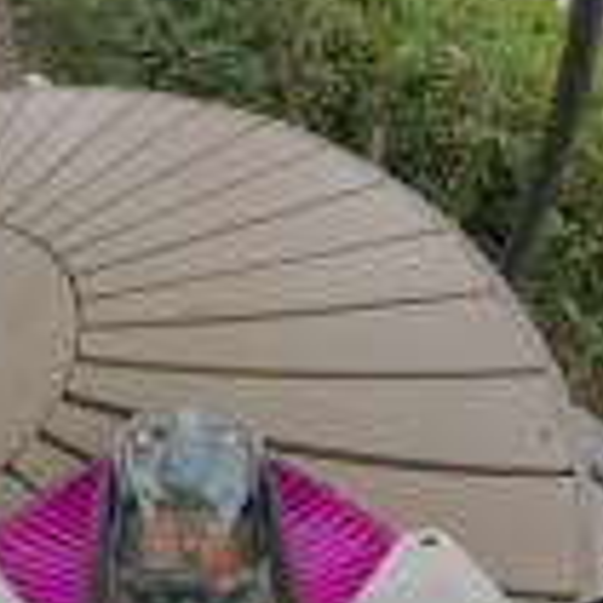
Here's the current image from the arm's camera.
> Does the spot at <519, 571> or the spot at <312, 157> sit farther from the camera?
the spot at <312, 157>
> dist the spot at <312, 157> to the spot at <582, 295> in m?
approx. 1.222 metres
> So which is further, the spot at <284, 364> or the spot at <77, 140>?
the spot at <77, 140>
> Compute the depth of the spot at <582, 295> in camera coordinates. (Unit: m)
approx. 1.323 metres
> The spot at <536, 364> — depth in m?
approx. 0.294 metres
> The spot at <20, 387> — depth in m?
approx. 0.216 metres
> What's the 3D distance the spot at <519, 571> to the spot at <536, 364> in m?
approx. 0.138 metres
